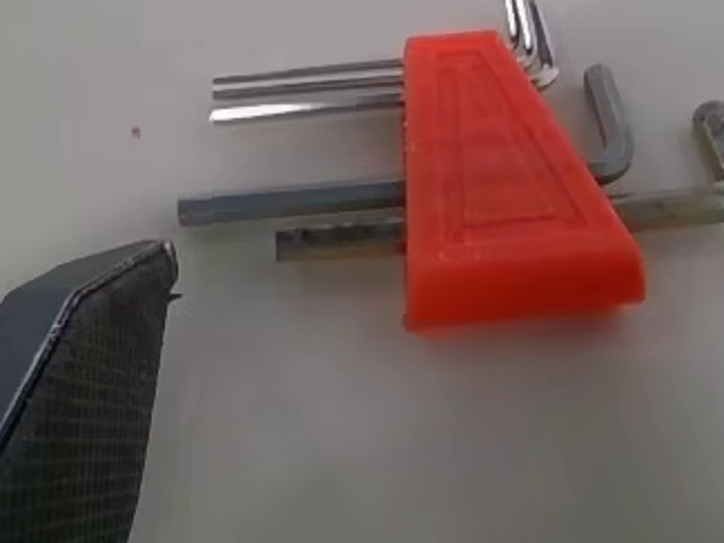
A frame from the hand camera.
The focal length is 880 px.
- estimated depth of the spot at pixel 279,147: 12.7 centimetres
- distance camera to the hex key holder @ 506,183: 10.8 centimetres
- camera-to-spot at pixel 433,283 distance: 9.9 centimetres
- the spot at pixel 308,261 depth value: 11.7 centimetres
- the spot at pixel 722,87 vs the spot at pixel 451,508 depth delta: 3.1 centimetres
